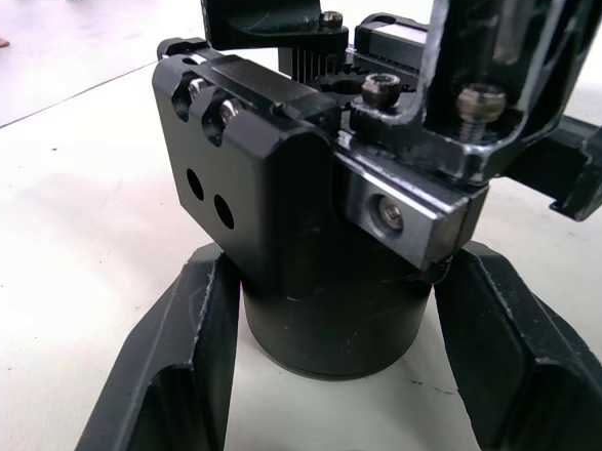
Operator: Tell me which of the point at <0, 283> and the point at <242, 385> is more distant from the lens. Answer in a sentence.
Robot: Between the point at <242, 385> and the point at <0, 283>, the one that lies farther from the camera is the point at <0, 283>.
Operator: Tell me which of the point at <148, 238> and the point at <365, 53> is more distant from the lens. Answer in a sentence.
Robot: Between the point at <365, 53> and the point at <148, 238>, the one that lies farther from the camera is the point at <148, 238>.
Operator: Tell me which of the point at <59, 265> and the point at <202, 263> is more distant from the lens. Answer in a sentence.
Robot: Between the point at <202, 263> and the point at <59, 265>, the one that lies farther from the camera is the point at <59, 265>.
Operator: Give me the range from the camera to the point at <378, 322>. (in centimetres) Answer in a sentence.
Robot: The camera's distance to the point at <378, 322> comes out to 7.9 cm.
